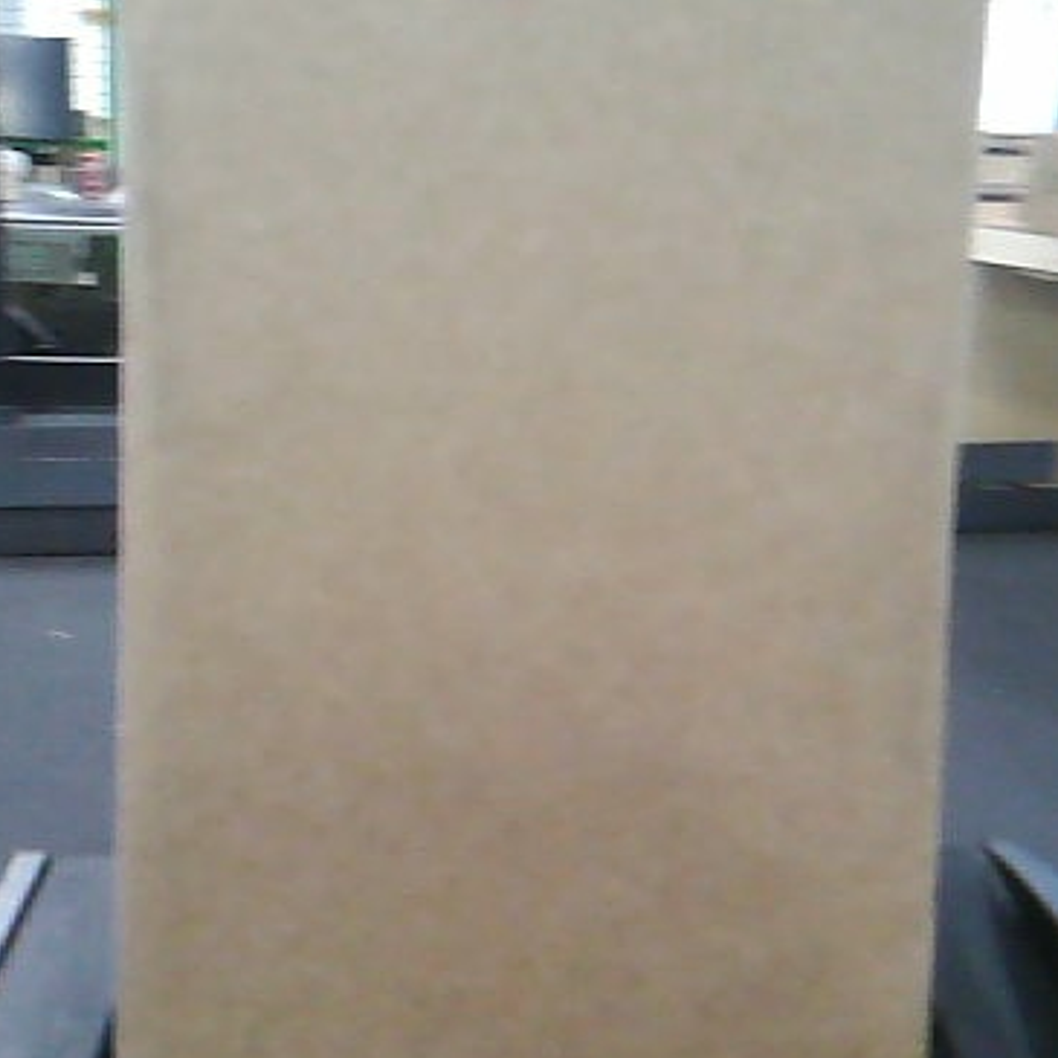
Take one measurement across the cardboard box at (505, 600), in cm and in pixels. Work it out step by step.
Actual span ≈ 4.9 cm
Opposite edges: (120, 600), (946, 600)
Apparent span = 946 − 120 = 826 px
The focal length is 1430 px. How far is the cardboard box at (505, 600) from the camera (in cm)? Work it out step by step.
Distance from the camera = focal length × actual span ÷ apparent span = 1430 × 4.9 ÷ 826 = 8.5 cm
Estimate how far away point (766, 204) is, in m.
0.083
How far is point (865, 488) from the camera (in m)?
0.085
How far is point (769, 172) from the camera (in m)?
0.083
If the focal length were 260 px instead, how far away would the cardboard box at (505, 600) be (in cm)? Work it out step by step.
Distance from the camera = focal length × actual span ÷ apparent span = 260 × 4.9 ÷ 826 = 1.5 cm
